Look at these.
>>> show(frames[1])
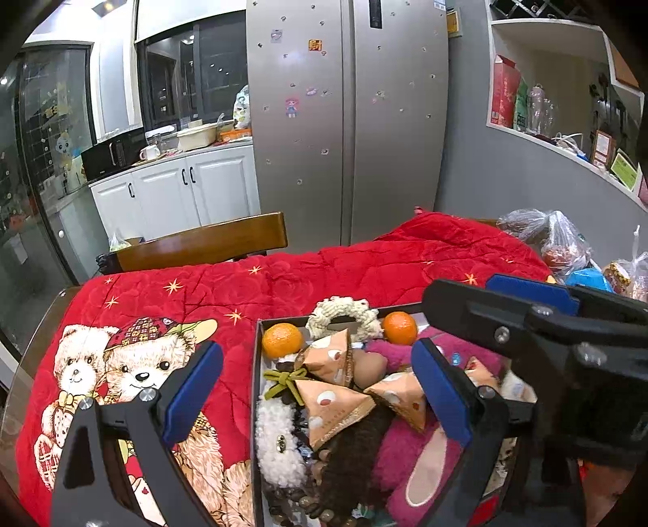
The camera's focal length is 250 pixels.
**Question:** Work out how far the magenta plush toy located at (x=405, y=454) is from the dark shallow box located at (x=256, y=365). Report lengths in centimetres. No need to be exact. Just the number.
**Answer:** 14

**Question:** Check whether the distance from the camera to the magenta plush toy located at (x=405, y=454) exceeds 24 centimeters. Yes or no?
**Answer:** No

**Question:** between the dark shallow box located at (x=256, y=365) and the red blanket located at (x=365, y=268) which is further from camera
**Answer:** red blanket

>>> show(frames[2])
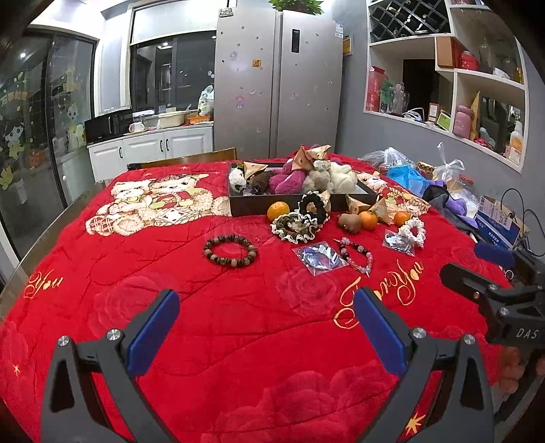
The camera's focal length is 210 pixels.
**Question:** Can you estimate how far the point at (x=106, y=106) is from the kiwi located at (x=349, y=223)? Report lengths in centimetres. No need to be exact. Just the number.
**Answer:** 257

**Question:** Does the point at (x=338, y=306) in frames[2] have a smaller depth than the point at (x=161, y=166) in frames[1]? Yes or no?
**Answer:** Yes

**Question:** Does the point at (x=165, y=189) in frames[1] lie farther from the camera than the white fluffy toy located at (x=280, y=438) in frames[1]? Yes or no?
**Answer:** Yes

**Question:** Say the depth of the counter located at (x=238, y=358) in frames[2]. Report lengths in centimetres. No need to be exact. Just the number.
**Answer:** 17

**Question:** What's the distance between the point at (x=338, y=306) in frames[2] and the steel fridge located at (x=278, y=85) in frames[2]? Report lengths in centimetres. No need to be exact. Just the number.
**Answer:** 140

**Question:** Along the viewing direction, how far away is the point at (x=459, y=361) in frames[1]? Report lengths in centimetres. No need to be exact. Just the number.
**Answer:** 15

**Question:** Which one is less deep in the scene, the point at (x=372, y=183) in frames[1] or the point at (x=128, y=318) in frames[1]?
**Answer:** point at (x=128, y=318) in frames[1]

